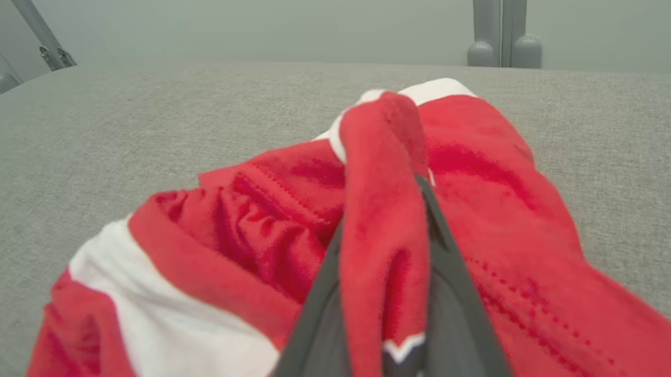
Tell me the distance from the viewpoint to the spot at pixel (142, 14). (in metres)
Approximately 0.833 metres.
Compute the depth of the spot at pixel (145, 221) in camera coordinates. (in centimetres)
Approximately 12.2 centimetres.
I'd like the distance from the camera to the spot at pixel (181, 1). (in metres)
Approximately 0.764 metres.
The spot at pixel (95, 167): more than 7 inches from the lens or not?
Yes.
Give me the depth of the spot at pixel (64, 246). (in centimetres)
Approximately 24.3 centimetres.
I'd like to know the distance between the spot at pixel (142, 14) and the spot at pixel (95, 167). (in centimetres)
Approximately 66.4 centimetres.
